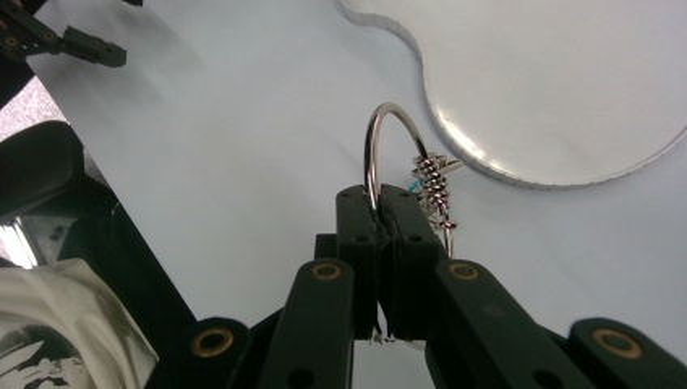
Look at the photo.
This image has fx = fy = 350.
How far off is the spot at (81, 89) from whoever took this picture?
a) 219 mm
b) 572 mm
c) 354 mm
d) 924 mm
c
is the spot at (164, 329) further away than 900 mm from cam
a) Yes
b) No
b
Determine the distance from the spot at (342, 252) to the spot at (164, 329).
a) 388 mm
b) 101 mm
c) 198 mm
d) 760 mm
a
What's the distance to the spot at (342, 252) from the camera position?
a) 175 mm
b) 80 mm
b
